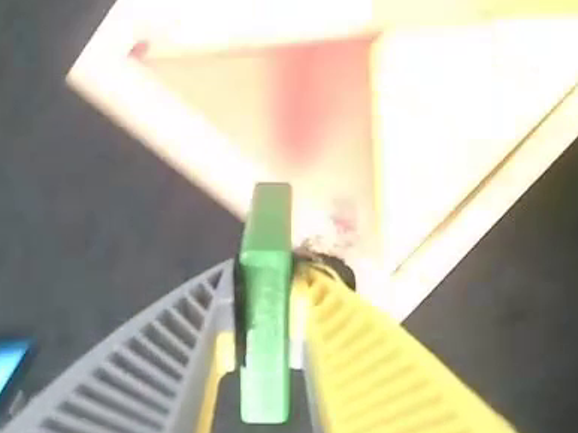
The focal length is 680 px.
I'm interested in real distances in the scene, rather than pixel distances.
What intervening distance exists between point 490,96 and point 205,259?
9.6cm

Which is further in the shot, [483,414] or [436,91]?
[436,91]

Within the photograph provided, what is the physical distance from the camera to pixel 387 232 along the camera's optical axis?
7.90 inches

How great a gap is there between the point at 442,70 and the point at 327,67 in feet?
0.102

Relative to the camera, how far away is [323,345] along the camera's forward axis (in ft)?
0.364

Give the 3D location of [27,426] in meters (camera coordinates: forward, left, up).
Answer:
(0.086, 0.032, -0.026)

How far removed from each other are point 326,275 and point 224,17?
0.283ft

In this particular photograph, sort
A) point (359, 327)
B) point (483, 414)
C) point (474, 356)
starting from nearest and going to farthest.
point (483, 414)
point (359, 327)
point (474, 356)

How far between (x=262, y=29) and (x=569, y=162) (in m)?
0.094

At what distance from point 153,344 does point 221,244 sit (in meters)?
0.106

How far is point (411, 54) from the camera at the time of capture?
18.1 cm

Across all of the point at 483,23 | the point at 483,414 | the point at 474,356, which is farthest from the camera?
the point at 474,356

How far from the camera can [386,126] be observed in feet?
0.619

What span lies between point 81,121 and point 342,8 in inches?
3.22

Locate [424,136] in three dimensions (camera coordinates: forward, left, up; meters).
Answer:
(0.189, -0.038, 0.022)

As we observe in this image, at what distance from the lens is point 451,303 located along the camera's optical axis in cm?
21.0

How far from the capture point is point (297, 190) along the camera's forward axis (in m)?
0.197

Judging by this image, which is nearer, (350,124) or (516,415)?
(350,124)

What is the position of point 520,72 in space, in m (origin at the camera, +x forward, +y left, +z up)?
(0.181, -0.062, 0.039)

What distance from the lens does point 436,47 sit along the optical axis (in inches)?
7.08

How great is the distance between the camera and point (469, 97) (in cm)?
18.4

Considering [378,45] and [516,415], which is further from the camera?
[516,415]

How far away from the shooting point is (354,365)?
104 mm
